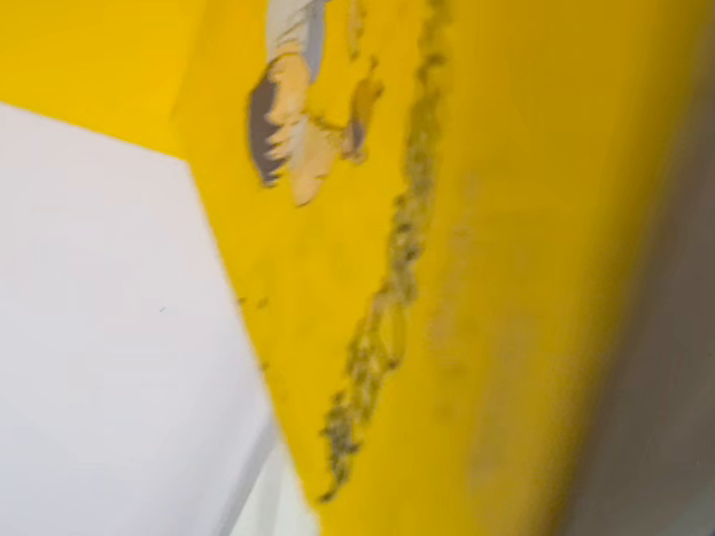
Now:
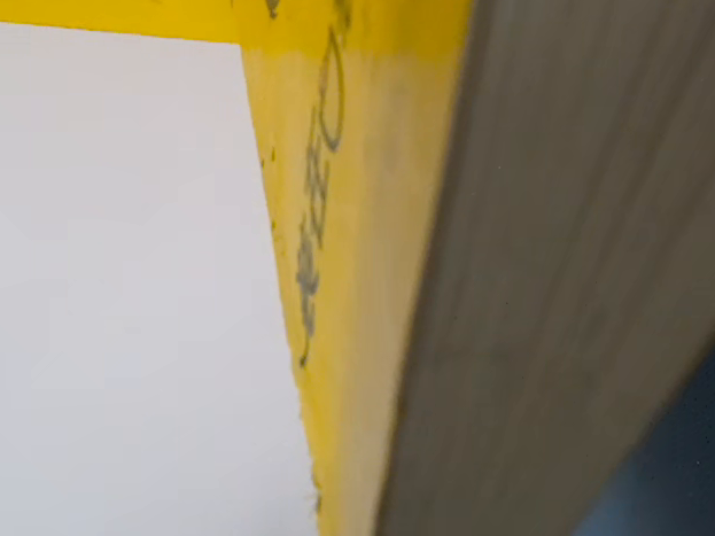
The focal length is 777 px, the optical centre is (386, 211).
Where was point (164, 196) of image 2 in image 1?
[20, 269]
